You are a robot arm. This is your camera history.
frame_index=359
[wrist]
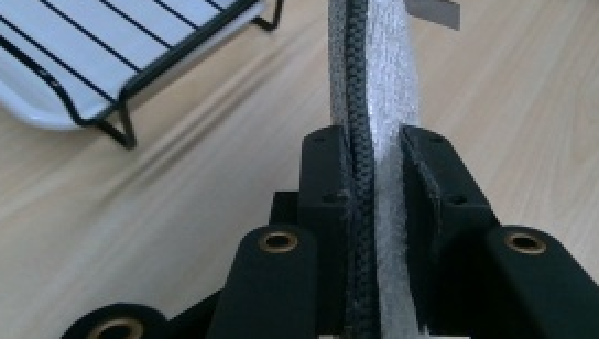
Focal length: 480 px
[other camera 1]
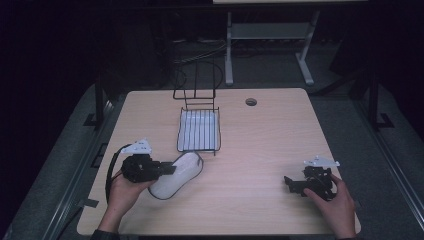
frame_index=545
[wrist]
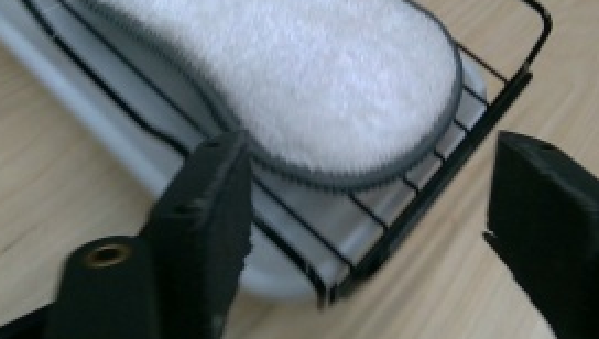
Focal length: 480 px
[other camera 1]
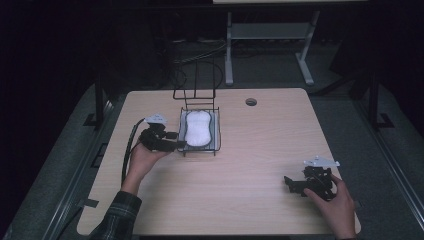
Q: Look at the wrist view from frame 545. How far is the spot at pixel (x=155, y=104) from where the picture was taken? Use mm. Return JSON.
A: {"estimate_mm": 177}
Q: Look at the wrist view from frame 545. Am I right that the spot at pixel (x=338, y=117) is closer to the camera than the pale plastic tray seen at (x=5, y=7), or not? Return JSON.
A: {"estimate": true}
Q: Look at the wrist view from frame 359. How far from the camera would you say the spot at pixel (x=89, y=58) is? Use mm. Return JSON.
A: {"estimate_mm": 232}
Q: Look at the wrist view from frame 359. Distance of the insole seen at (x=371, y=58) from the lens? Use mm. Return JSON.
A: {"estimate_mm": 113}
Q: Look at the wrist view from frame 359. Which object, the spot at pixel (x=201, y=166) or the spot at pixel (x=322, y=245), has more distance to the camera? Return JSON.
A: {"estimate": "spot at pixel (x=201, y=166)"}
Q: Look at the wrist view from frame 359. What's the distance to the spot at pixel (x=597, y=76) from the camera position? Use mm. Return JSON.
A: {"estimate_mm": 308}
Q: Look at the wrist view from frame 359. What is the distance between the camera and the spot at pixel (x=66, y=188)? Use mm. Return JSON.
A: {"estimate_mm": 206}
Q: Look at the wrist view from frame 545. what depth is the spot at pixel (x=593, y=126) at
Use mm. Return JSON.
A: {"estimate_mm": 231}
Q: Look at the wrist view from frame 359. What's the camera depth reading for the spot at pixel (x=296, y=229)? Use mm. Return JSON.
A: {"estimate_mm": 75}
